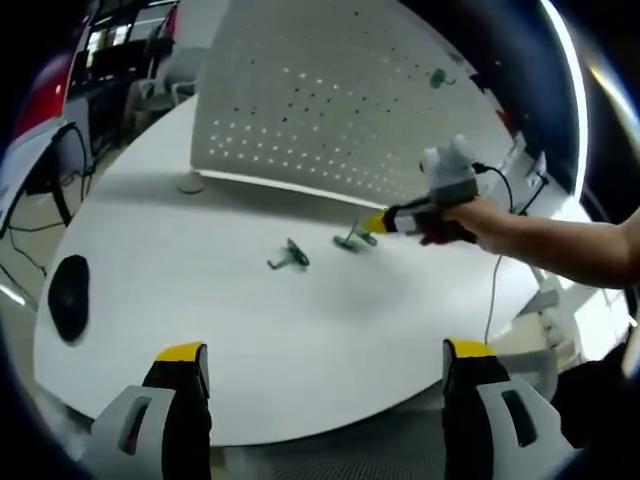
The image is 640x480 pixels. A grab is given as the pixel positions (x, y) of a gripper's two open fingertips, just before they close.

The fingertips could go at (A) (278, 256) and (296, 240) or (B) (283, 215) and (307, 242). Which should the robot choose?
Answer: A

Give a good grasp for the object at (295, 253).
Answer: [[282, 240], [310, 272]]

